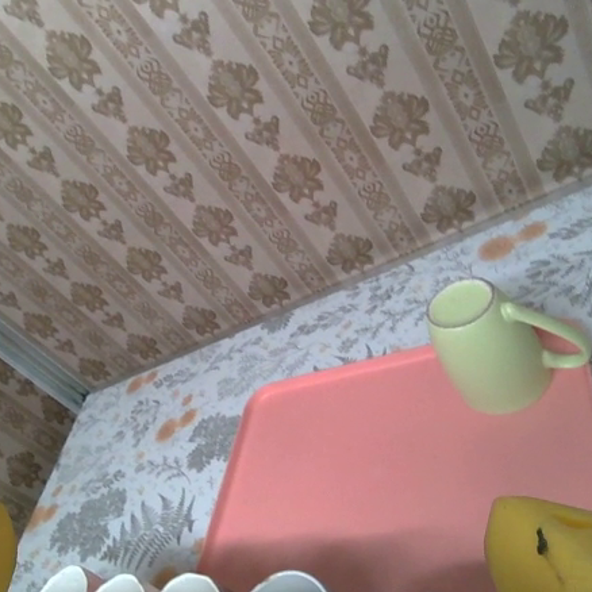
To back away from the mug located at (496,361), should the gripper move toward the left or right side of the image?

left

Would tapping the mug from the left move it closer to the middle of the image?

no

